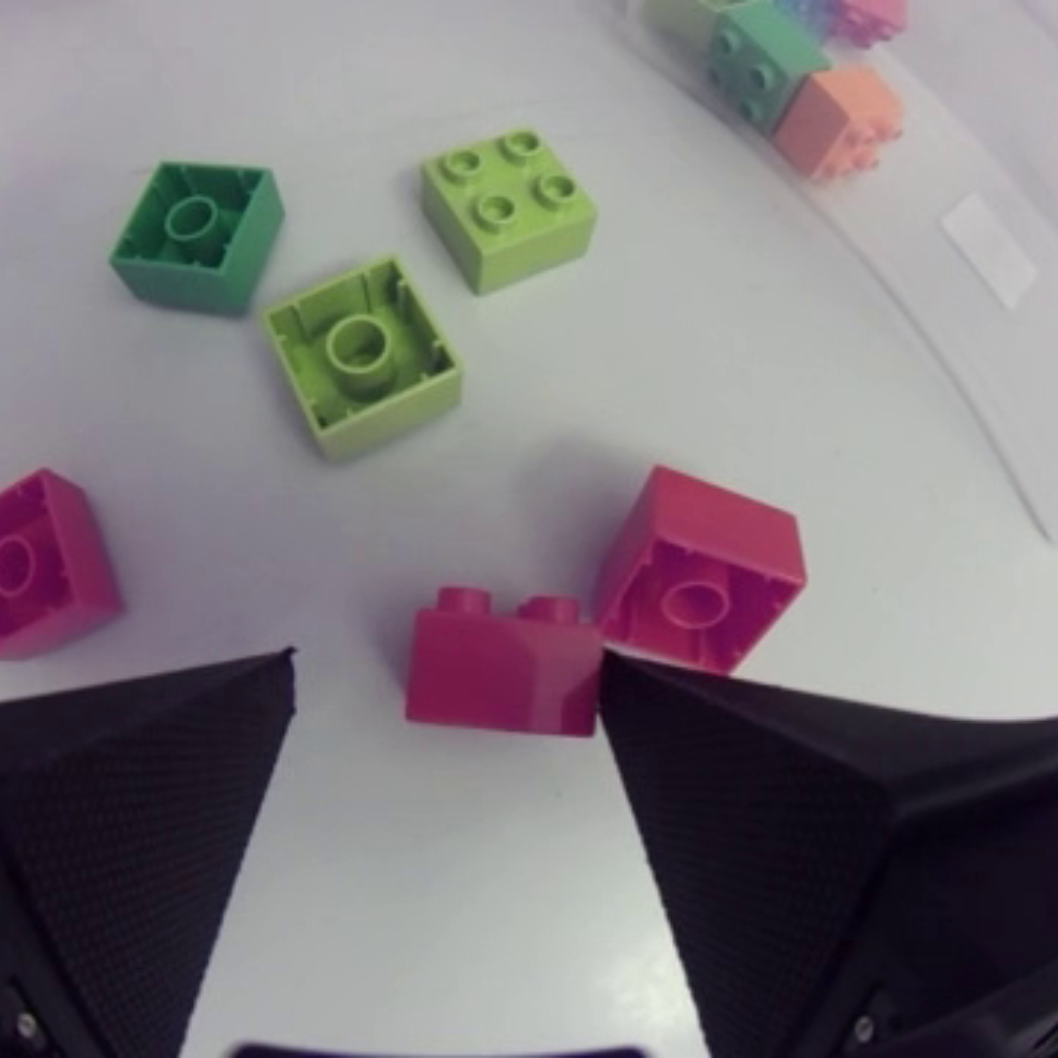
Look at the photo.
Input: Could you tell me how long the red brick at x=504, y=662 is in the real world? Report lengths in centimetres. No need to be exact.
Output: 3
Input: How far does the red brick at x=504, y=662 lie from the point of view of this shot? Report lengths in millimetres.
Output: 106
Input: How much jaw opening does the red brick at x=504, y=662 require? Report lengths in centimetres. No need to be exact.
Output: 2
